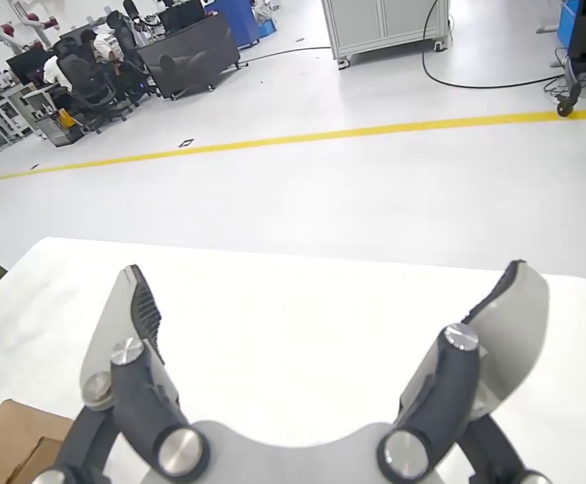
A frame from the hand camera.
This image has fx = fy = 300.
The camera is separated from the point at column 48, row 310 by 0.50 m.
The point at column 421, row 206 and the carton @ column 9, row 468 sit about 1.31 m from each other.
The camera depth at the carton @ column 9, row 468 is 0.23 m.
From the viewpoint of this photo, the point at column 527, row 119 is 1.41 m away.
Of the point at column 74, row 115 and the point at column 421, row 206, the more distant from the viewpoint is the point at column 74, row 115.
The Euclidean distance from the point at column 48, row 310 to the point at column 103, row 103 measures 3.42 m.
The range from the camera to the point at column 103, row 103 is 3.10 m.
